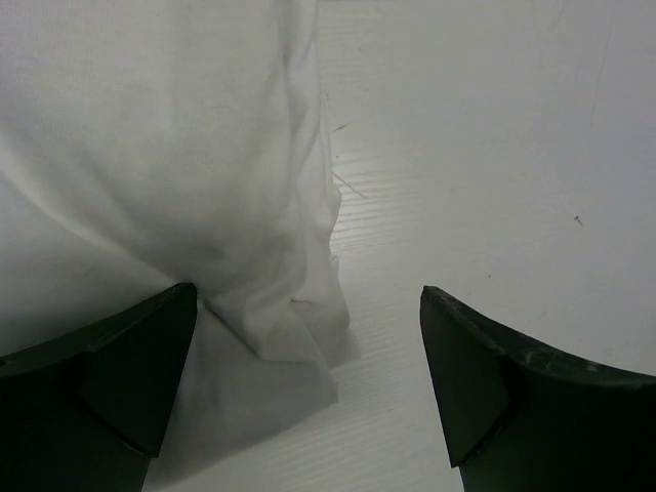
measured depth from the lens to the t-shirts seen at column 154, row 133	5.5 inches
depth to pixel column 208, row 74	5.8 inches
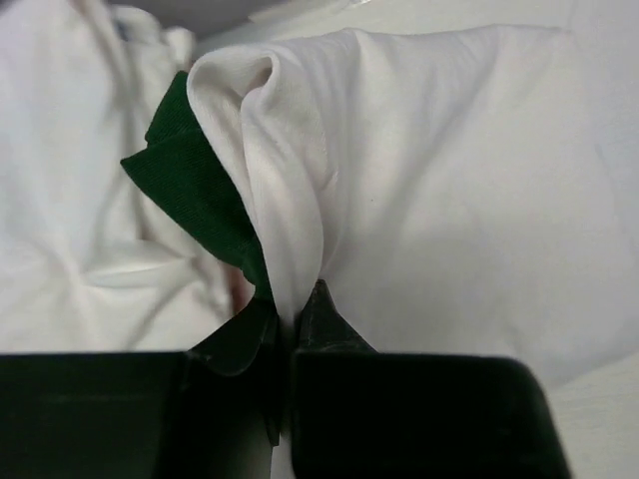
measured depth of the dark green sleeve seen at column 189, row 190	5.5 inches
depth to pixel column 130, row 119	8.8 inches
